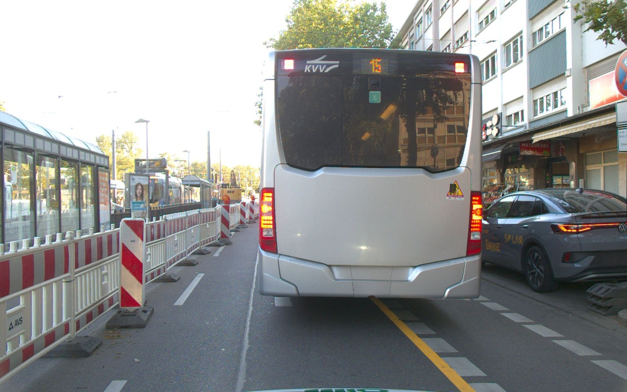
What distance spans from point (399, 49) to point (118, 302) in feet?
13.8

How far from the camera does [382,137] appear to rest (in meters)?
5.70

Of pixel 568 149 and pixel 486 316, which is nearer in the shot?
pixel 486 316

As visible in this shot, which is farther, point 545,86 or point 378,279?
point 545,86

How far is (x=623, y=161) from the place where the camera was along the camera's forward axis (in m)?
16.5

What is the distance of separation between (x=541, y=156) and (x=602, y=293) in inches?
633

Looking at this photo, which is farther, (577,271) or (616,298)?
(577,271)

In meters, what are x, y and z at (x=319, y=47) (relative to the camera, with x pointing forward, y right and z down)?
(5.81, 0.01, -1.52)

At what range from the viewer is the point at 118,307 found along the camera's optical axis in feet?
21.2

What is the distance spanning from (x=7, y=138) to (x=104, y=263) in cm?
476

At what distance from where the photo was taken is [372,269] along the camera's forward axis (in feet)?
18.1

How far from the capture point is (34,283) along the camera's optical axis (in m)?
4.27

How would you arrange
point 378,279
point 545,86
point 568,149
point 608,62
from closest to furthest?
point 378,279, point 608,62, point 568,149, point 545,86

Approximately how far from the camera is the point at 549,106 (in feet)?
70.4

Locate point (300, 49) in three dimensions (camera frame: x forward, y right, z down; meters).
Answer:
(5.88, -0.21, -1.52)

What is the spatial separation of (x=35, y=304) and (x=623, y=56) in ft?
24.4

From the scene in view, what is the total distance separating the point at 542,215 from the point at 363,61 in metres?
4.64

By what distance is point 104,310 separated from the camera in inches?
240

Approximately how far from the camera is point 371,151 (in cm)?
568

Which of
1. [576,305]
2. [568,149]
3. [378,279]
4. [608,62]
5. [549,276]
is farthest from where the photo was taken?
[568,149]

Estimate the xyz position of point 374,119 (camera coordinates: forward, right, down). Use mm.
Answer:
(5684, 605, -753)

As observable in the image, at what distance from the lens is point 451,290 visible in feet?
18.9

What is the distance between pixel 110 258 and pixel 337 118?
3.14m
